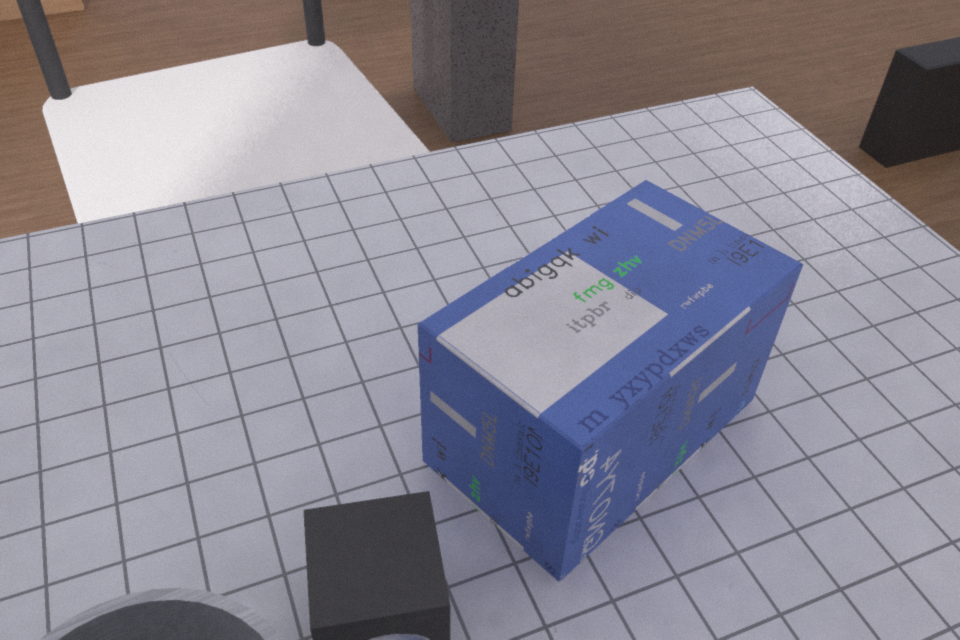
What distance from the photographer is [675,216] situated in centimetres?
32.6

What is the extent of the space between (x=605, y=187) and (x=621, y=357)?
21.6cm

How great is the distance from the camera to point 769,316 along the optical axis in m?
0.31

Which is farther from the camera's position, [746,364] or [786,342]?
[786,342]

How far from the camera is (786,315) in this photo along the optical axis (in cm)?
39.9

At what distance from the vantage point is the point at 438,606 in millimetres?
248

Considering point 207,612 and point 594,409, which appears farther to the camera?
point 594,409

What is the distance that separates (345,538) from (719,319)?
14.0 centimetres

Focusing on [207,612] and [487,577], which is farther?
[487,577]

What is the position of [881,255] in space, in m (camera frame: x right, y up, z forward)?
(0.202, 0.033, 0.432)

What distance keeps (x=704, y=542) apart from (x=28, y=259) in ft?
1.10

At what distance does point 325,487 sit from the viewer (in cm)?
32.4

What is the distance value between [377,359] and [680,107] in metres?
0.28

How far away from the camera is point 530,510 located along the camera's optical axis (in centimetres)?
28.7

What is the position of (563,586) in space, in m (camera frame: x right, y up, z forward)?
(0.029, -0.092, 0.297)

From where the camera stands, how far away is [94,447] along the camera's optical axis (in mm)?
335

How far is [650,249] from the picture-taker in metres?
0.31
